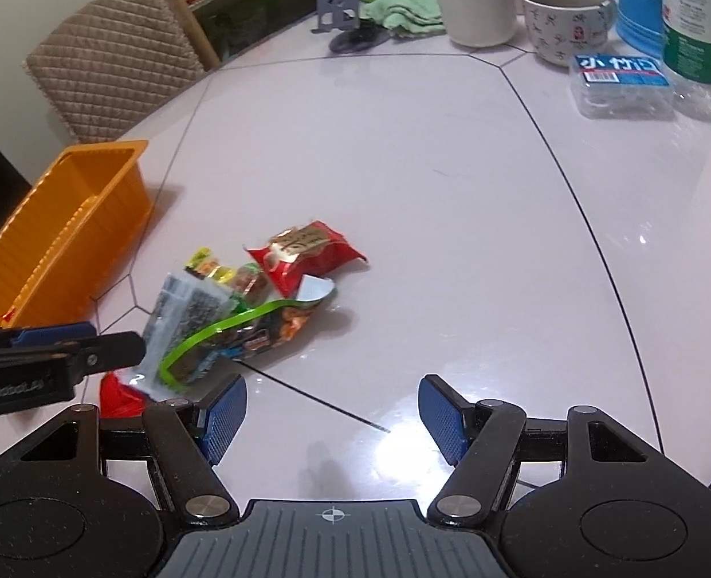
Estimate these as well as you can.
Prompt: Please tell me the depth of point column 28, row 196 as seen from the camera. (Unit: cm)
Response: 40.7

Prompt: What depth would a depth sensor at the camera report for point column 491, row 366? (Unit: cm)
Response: 21.5

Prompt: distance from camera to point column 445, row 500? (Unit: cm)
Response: 6.0

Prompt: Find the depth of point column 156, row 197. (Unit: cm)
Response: 41.3

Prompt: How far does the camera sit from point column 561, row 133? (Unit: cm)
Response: 29.0

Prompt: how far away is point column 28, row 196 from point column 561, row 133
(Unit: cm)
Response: 57.8

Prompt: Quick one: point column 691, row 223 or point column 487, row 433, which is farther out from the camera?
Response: point column 691, row 223

